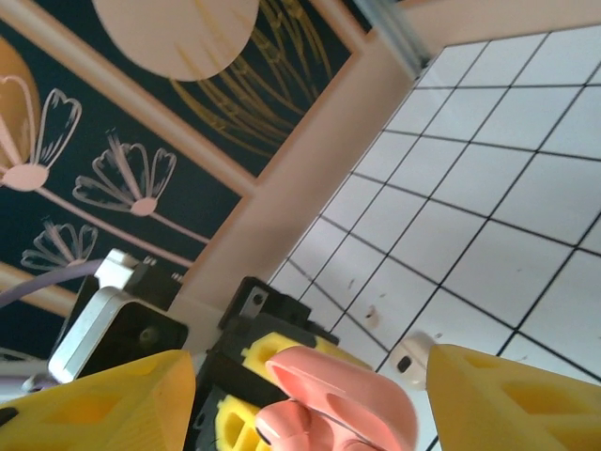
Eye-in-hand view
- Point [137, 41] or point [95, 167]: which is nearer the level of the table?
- point [95, 167]
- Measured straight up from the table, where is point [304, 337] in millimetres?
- 270 millimetres
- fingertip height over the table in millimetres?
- 313 millimetres
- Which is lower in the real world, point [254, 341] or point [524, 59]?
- point [524, 59]
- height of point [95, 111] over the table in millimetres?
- 388 millimetres
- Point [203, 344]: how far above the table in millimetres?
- 279 millimetres
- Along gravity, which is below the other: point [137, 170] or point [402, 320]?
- point [402, 320]
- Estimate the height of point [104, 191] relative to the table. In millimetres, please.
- 310 millimetres
